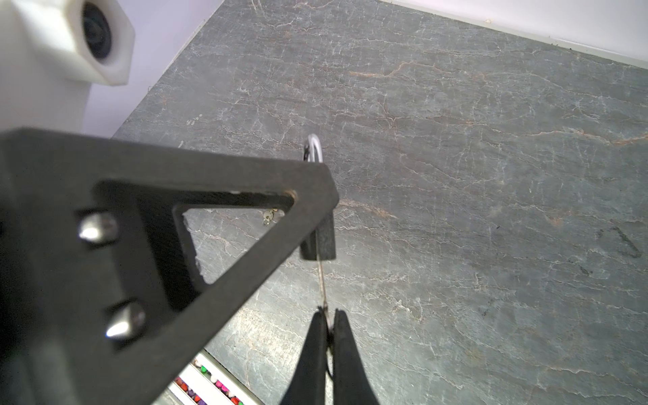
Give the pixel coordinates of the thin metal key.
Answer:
[321,280]

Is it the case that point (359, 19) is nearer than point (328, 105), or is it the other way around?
point (328, 105)

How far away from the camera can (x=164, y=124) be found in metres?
0.482

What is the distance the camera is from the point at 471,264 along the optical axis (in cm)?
32.1

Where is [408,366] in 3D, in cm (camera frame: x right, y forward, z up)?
(10.5, 29.5, -20.9)

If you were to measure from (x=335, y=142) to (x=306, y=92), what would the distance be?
125 mm

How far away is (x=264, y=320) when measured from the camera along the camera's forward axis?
1.103ft

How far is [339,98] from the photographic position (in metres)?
0.440

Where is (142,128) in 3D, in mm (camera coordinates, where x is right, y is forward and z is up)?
(-399, 488, 134)

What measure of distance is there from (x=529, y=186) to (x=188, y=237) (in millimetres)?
440

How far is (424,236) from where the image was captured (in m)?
0.341

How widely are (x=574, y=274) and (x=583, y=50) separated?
0.374 m

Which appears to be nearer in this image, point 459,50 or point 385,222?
point 385,222

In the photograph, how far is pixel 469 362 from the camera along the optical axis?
288mm

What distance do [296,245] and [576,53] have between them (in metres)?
0.610

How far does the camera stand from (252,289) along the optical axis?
2.53 inches

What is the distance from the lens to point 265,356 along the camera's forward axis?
32.1 centimetres

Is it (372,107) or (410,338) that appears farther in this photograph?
(372,107)
